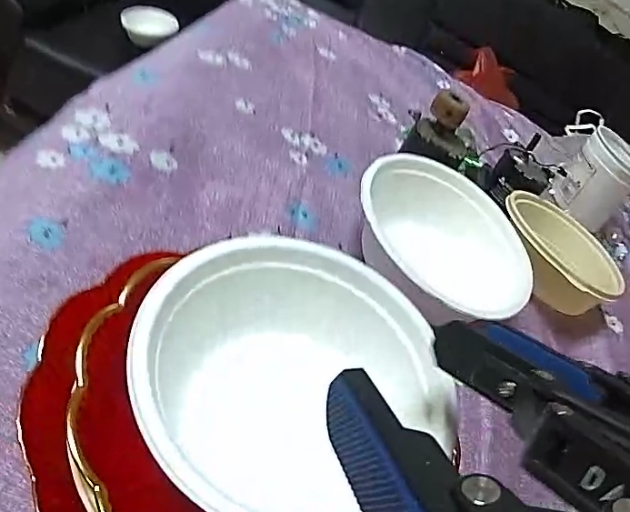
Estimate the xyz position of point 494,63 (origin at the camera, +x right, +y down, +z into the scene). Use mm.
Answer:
(447, -436, 1228)

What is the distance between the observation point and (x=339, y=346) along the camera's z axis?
24.3 centimetres

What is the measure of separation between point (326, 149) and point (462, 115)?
13.0cm

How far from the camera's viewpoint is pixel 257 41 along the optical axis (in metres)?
0.588

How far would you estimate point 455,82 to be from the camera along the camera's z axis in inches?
29.68

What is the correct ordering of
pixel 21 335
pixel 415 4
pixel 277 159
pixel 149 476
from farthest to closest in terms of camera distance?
pixel 415 4
pixel 277 159
pixel 21 335
pixel 149 476

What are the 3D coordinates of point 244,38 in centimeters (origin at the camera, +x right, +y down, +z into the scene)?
(-6.9, -23.6, 57.5)

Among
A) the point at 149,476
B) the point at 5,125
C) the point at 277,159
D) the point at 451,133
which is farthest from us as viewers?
the point at 5,125

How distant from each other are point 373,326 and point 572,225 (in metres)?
0.396

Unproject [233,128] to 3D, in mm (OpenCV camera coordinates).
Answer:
(-65, -104, 446)

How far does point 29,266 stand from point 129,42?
1086 millimetres

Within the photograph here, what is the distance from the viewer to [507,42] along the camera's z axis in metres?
1.484

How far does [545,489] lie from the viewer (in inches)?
13.55

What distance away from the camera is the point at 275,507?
0.575 feet

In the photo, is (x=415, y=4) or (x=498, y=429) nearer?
(x=498, y=429)

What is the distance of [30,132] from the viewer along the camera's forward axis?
1210mm

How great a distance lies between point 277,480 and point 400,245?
277 mm

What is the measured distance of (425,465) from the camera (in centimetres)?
9.0

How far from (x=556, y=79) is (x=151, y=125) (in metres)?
1.483

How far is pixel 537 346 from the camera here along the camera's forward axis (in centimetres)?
21.6

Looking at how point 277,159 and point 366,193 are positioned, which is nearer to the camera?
point 366,193

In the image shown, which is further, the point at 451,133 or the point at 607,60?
the point at 607,60
